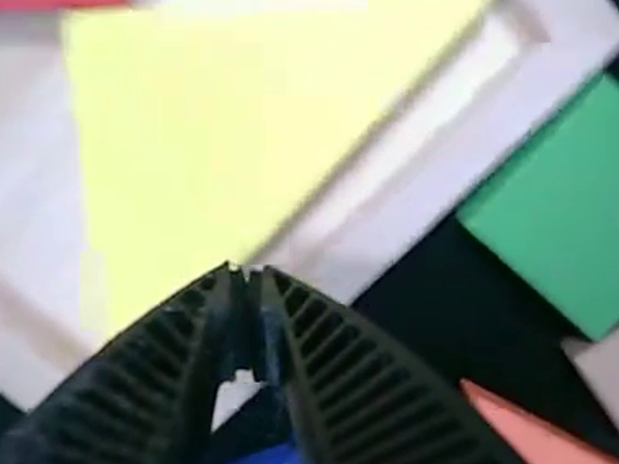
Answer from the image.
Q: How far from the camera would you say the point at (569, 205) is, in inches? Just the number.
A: 5.4
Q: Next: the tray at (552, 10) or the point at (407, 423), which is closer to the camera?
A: point at (407, 423)
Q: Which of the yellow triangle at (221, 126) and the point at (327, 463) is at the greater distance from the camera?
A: yellow triangle at (221, 126)
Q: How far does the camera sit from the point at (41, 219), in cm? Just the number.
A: 13.9
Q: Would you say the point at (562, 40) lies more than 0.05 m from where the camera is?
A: Yes
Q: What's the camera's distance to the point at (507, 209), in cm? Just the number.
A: 13.7
